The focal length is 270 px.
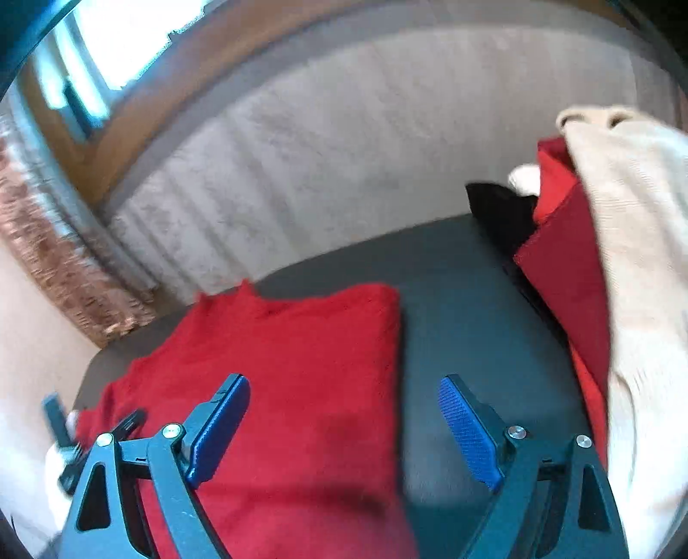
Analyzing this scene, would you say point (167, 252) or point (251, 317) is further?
point (167, 252)

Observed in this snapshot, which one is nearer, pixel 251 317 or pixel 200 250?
pixel 251 317

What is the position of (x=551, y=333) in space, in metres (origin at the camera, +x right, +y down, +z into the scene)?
(0.160, 0.027, 0.156)

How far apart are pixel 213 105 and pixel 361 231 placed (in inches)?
13.49

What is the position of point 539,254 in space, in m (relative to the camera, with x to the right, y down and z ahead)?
(0.144, -0.033, 0.154)

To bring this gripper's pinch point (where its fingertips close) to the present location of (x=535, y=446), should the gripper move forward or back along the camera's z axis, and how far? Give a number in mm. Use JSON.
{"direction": "back", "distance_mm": 74}

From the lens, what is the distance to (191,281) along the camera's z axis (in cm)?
60.9

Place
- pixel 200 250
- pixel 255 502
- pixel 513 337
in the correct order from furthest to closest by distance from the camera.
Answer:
1. pixel 200 250
2. pixel 513 337
3. pixel 255 502

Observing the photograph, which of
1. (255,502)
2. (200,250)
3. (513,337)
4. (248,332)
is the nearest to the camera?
(255,502)

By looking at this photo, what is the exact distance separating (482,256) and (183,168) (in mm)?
496

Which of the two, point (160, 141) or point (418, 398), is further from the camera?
point (160, 141)

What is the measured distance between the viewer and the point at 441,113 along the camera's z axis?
28.8cm

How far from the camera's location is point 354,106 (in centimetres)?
30.0

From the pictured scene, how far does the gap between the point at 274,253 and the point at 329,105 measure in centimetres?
31.1

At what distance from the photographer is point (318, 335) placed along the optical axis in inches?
8.84

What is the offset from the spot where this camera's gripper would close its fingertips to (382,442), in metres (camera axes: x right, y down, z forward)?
(0.022, 0.052, 0.016)

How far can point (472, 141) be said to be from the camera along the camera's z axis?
31.0 cm

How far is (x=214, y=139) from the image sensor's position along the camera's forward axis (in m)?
0.339

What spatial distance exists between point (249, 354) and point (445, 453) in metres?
0.195

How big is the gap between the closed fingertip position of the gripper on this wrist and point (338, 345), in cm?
7.9

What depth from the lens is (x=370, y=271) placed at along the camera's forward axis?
28.5cm

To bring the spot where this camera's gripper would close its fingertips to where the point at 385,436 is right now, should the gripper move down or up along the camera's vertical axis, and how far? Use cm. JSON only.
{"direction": "down", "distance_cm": 4.8}

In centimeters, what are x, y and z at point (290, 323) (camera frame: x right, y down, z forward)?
(-5.1, 2.3, 25.0)

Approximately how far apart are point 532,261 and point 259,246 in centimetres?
47.8

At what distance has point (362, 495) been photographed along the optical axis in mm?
124

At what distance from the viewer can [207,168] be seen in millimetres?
380

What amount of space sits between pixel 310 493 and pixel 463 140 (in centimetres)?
44.9
